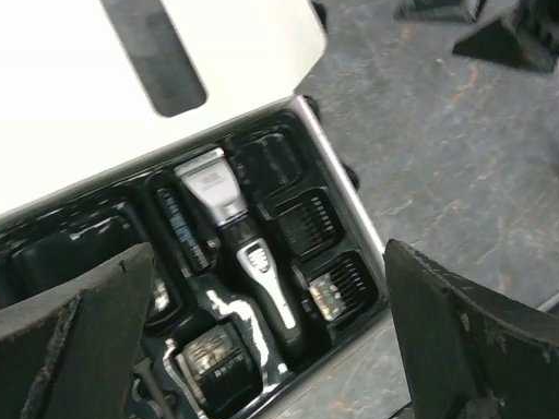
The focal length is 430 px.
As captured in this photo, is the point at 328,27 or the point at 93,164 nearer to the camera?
the point at 93,164

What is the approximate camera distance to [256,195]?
1.133ft

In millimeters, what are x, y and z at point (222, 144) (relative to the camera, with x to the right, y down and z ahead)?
(-46, -52, 344)

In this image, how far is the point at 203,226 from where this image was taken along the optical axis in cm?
32.2

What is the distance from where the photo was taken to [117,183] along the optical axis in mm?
295

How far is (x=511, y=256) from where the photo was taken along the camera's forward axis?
20.43 inches

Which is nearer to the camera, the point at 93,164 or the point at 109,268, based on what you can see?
the point at 109,268

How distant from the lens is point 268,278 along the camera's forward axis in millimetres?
333

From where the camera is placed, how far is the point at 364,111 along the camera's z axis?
466 millimetres

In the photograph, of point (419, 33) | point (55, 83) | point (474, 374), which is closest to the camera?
point (474, 374)

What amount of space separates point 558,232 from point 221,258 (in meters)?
0.476

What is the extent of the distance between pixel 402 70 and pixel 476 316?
46.7 cm

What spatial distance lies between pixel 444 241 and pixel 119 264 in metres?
0.428

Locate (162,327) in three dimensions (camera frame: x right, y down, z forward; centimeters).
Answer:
(-8.2, 8.3, 29.9)

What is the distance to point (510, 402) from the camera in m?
0.073

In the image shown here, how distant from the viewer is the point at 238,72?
1.115 feet

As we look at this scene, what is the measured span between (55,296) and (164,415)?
22.2cm

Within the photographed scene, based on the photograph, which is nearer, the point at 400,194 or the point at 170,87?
the point at 170,87

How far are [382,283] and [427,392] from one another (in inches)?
10.33

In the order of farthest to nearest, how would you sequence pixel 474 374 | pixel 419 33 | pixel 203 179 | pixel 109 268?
1. pixel 419 33
2. pixel 203 179
3. pixel 109 268
4. pixel 474 374

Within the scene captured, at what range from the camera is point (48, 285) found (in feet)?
0.963

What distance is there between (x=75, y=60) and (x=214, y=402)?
25.6 centimetres

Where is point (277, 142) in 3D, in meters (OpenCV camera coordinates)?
(-0.001, -0.057, 0.362)
